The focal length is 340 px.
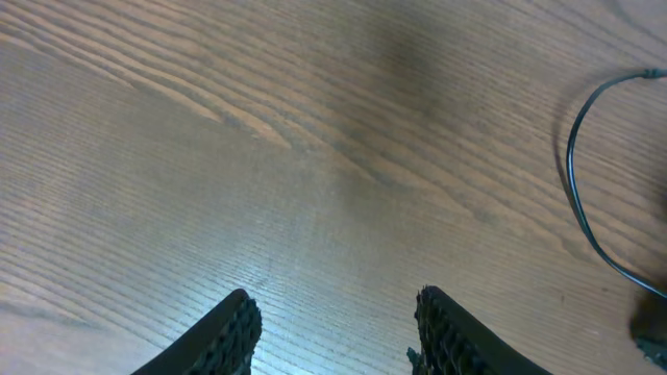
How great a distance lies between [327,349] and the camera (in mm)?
264

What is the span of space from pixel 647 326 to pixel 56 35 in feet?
1.781

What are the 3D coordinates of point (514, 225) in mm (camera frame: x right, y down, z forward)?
(149, 32, 282)

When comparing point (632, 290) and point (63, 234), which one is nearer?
point (63, 234)

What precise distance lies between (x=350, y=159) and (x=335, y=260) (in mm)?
82

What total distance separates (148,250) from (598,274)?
0.369 metres

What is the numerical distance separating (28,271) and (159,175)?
120 millimetres

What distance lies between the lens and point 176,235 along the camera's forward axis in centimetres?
26.4

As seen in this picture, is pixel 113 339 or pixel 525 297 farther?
pixel 525 297

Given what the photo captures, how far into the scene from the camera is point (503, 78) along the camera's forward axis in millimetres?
293

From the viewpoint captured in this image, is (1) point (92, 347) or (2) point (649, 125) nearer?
(1) point (92, 347)

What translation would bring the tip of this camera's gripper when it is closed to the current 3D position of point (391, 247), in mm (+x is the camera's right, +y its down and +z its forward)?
(45, 15, 179)

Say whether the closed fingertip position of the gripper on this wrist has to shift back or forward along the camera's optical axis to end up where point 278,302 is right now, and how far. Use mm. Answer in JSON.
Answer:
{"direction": "forward", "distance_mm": 169}

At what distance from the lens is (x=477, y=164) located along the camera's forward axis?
28.5 cm

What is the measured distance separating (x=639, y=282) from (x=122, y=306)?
421 mm

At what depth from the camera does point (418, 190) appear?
0.279m

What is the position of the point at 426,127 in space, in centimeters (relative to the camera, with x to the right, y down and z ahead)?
(7.6, -5.1, 28.5)

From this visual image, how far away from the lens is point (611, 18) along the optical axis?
30.6 centimetres

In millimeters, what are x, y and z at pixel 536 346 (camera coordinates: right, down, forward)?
(164, 130, 274)

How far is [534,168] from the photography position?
28.8 centimetres

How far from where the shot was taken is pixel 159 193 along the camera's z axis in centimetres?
26.6

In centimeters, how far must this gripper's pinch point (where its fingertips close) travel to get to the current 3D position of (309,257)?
17.6

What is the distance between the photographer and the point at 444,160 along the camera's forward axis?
0.283 meters

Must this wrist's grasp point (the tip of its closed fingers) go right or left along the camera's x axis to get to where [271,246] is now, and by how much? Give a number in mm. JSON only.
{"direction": "left", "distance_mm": 50}

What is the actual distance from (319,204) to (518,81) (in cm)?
20.4
